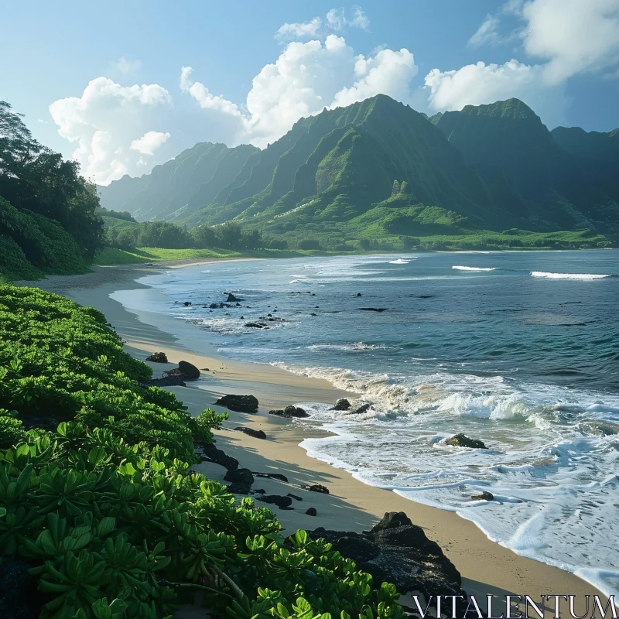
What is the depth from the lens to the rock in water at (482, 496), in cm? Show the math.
Edges: (471, 496), (494, 496)
True size across the line of sight ≈ 35.4 cm
Size in the image = 494 - 471 = 23 px
Focal length ≈ 490 px
Distance from the camera = focal length · true size / size in the image = 490 · 35.4 / 23 = 754.2 cm
